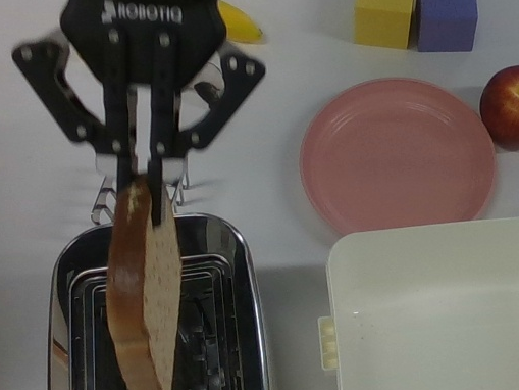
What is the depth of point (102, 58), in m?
0.464
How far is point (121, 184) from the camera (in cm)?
48.2
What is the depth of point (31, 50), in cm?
46.5
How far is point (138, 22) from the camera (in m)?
0.469
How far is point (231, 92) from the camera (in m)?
0.478
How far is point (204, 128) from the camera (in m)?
0.480
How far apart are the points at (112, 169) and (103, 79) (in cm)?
4.9
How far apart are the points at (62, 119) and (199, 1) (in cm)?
9.4
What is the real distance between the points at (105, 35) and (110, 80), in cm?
2.3
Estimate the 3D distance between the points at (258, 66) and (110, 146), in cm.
8.8
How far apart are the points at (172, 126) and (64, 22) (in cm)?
7.5
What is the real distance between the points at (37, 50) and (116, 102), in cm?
4.8
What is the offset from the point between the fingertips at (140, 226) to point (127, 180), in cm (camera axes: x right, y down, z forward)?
-0.3, -2.5, -1.3
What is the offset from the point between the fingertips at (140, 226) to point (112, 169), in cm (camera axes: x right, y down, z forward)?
-1.1, -3.0, -1.3
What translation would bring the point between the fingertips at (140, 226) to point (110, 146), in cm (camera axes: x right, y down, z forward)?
-1.0, -4.2, -2.1
